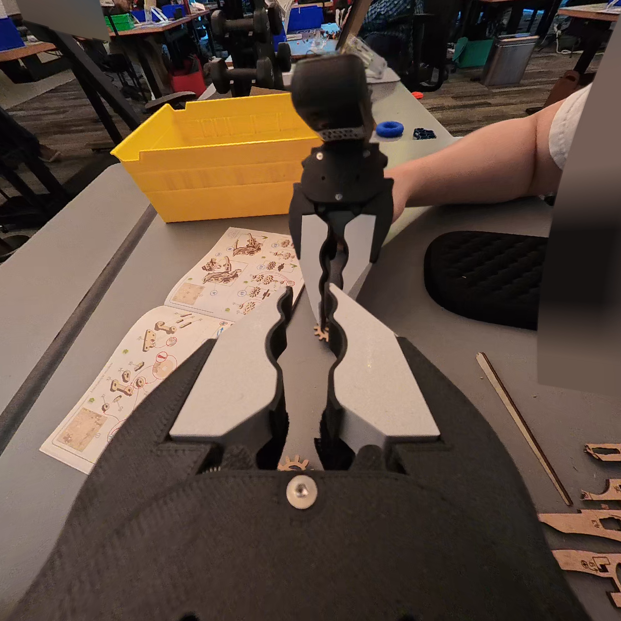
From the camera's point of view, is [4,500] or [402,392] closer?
[402,392]

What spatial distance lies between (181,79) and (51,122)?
175.2 cm

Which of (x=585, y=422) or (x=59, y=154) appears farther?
(x=59, y=154)

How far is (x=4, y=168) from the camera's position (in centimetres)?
127.6

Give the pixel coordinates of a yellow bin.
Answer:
(215, 168)

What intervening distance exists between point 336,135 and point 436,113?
3313 millimetres

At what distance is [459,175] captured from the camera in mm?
314

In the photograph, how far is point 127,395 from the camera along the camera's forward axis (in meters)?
0.221

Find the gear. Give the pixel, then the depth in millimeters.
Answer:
(321,333), 250 millimeters

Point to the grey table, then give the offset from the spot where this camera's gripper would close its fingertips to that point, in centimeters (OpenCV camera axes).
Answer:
[420, 336], offset (10.4, 3.9, 9.2)

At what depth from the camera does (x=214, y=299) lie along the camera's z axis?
0.284 meters

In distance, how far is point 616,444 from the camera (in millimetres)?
175

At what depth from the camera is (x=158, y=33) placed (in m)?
3.084

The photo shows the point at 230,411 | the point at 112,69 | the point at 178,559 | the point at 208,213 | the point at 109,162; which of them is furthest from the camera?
the point at 112,69

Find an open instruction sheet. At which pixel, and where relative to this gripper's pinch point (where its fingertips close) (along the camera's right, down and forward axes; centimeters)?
[201, 302], offset (-11.7, 0.6, 13.0)

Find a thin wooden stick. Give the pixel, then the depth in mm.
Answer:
(520, 427), 190 mm

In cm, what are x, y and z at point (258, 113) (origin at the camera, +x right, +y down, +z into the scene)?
(-8.9, -33.9, 44.7)

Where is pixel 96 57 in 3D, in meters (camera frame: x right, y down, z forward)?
(-2.347, -2.773, 2.858)

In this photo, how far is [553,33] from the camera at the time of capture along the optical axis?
379.0 centimetres

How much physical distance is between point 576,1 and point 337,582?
6405 millimetres

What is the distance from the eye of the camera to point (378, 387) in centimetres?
7.6

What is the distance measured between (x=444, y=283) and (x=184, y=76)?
468.0 cm
